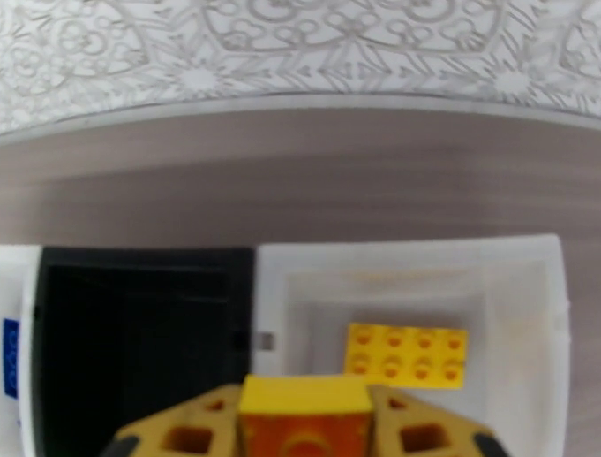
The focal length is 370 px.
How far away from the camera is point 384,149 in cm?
22.9

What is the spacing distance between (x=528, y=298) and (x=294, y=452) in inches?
4.60

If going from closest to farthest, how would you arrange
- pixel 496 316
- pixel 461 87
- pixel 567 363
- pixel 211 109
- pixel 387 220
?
pixel 567 363 → pixel 496 316 → pixel 387 220 → pixel 461 87 → pixel 211 109

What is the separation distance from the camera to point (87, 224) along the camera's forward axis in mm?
248

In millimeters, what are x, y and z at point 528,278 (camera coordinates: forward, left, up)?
(133, -97, -22)

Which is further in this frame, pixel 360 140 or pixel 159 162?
pixel 159 162

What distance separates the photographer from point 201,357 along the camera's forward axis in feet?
0.660

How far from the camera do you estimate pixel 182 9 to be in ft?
0.649

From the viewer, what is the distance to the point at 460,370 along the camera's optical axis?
0.549ft

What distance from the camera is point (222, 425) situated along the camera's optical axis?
69 mm

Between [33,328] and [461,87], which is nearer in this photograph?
[33,328]

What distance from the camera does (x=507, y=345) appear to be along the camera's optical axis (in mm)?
150

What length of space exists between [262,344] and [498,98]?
25.0 centimetres

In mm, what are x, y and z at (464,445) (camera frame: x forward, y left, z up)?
(57, -32, -43)

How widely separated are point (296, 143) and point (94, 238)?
164mm

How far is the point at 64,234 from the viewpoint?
9.83 inches

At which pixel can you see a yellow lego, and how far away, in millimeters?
[307,426], 71 millimeters

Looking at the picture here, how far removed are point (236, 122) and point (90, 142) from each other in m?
0.141
